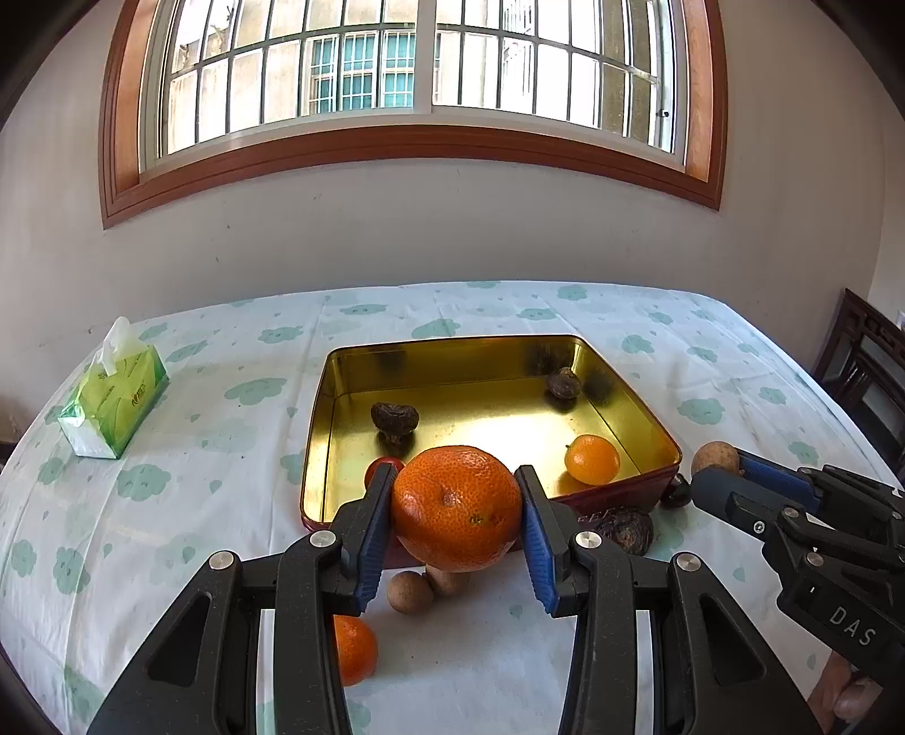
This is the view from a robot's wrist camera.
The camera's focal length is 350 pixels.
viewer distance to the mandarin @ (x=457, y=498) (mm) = 95
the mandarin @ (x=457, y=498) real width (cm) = 3.9
